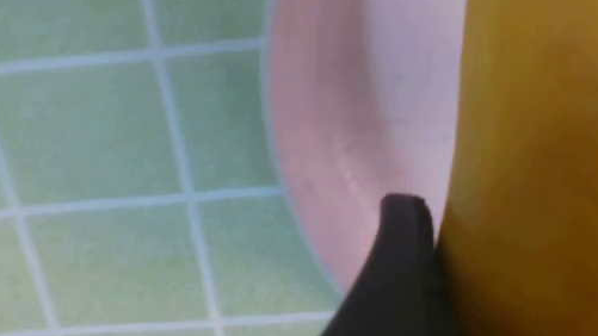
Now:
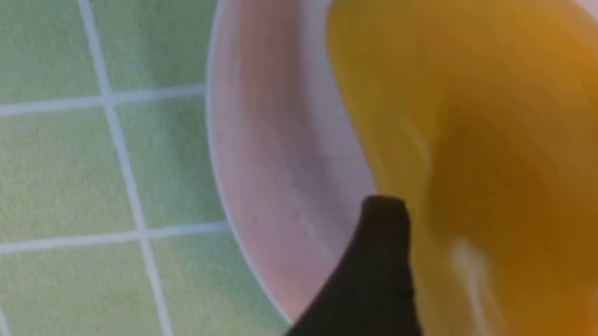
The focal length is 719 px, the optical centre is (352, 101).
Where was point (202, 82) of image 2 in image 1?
[258, 35]
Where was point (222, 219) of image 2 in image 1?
[273, 183]
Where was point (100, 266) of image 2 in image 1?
[144, 228]
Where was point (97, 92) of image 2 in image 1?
[147, 46]
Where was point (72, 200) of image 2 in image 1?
[117, 158]
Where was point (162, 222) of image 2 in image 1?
[210, 184]
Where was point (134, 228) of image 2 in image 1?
[180, 189]
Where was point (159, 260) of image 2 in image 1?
[205, 224]
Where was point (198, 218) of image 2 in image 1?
[248, 182]
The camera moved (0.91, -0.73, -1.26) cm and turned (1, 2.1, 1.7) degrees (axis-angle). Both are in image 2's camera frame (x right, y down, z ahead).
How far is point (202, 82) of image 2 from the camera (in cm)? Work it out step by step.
Same point in image 1: (258, 35)
Lens distortion: small
Corrected for the turn = (258, 35) rotated by (-1, -2.1, -1.7) degrees = (229, 51)
Disparity in y = 51 - 82 = -31 px
Pixels from centre = 51 - 101 = -50 px
Depth = (focal length × move down - pixels from centre × move ahead) / disparity = (719 × (-0.73) - (-50) × (-1.26)) / (-31) = (-524.87 - 63) / (-31) = -587.87 / (-31) = 19.0 cm
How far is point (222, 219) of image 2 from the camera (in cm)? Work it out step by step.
Same point in image 1: (273, 183)
Lens distortion: small
Corrected for the turn = (273, 183) rotated by (-1, -2.1, -1.7) degrees = (249, 199)
Disparity in x = 249 - 222 = 27 px
Pixels from centre = 249 - 352 = -103 px
Depth = (focal length × move right - pixels from centre × move ahead) / disparity = (719 × 0.91 - (-103) × (-1.26)) / 27 = (654.29 - 129.78) / 27 = 524.51 / 27 = 19.4 cm
